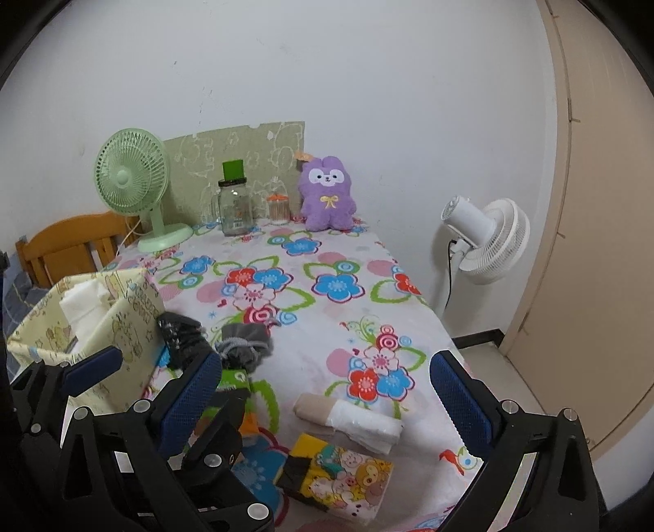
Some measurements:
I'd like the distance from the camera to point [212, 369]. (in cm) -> 9.6 centimetres
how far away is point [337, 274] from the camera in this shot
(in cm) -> 42.4 centimetres
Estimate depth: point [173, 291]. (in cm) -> 37.7 centimetres
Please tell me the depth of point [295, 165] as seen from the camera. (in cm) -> 66.1 centimetres
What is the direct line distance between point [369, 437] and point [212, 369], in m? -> 0.142 metres
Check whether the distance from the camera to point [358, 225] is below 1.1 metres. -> yes
